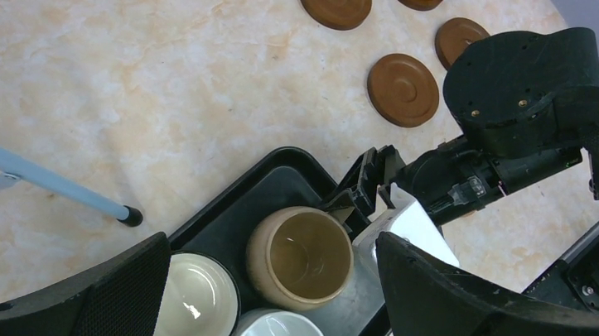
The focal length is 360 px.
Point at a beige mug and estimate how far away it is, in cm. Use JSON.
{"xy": [299, 247], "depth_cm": 39.1}
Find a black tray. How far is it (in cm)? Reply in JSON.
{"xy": [287, 182], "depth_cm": 43.1}
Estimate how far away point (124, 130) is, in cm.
39.7
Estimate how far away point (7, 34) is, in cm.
38.9
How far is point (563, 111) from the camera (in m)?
0.188
